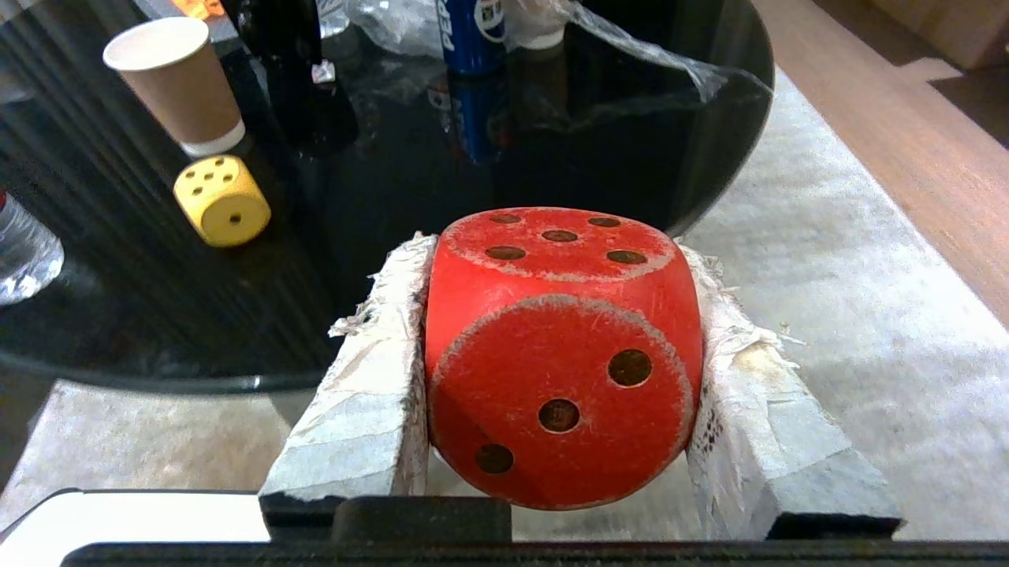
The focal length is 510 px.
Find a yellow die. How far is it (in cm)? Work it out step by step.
Pixel: (218, 195)
Edge pixels: (198, 160), (245, 241)
Apparent span = √((245 - 198)² + (241 - 160)²) = 94 px
Physical span ≈ 6.8 cm
Depth = focal length · physical span / apparent span = 510 · 6.8 / 94 = 36.9 cm
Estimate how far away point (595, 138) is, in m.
0.451
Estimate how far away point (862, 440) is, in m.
0.691
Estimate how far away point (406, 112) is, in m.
0.493
